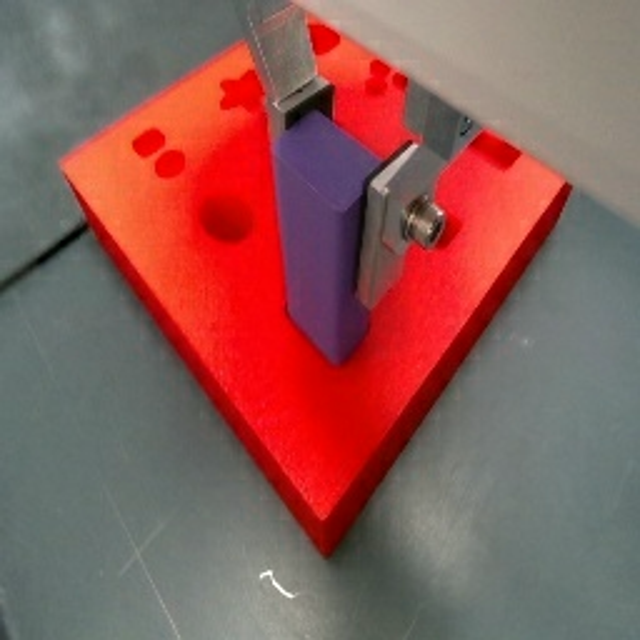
> Work out how much farther the spot at (x=423, y=328) lies from the camera than the spot at (x=331, y=453) does. Answer in a sentence.
Relative to the spot at (x=331, y=453), the spot at (x=423, y=328) is further back by 1 inch.
> Relative to the camera, is the spot at (x=343, y=306) farther off than the spot at (x=81, y=463)?
No
> I'm checking: the board at (x=226, y=326) further than 4.6 inches from the camera?
Yes
> depth from camera for the spot at (x=81, y=118)
Answer in a sentence.
The spot at (x=81, y=118) is at a depth of 11 inches.
